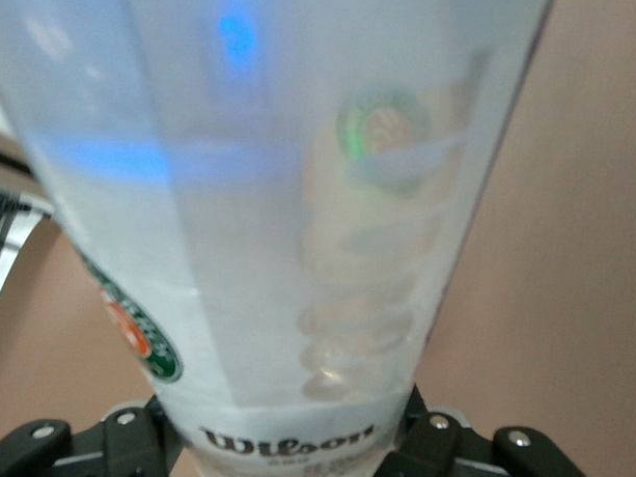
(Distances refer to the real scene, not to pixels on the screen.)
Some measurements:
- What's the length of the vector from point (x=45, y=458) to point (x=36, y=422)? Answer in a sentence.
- In the real scene, point (x=45, y=458) and point (x=36, y=422) are separated by 12 millimeters, point to point.
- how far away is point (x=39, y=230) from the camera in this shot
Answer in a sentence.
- The distance between the camera and point (x=39, y=230) comes out to 393 millimeters.
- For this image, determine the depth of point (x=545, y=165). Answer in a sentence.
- The distance between the lens and point (x=545, y=165) is 275 millimeters.
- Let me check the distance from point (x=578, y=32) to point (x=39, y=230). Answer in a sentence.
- The straight-line distance between point (x=578, y=32) and point (x=39, y=230) is 495 millimeters.
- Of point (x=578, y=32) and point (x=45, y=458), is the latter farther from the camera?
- nope
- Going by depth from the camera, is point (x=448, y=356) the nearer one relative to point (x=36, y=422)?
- nope
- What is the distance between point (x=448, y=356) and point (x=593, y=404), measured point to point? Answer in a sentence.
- A string stretched from point (x=448, y=356) to point (x=593, y=404) would measure 85 millimeters.
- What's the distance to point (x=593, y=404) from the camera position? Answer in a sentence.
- In this image, the depth of point (x=593, y=404) is roughly 235 millimeters.
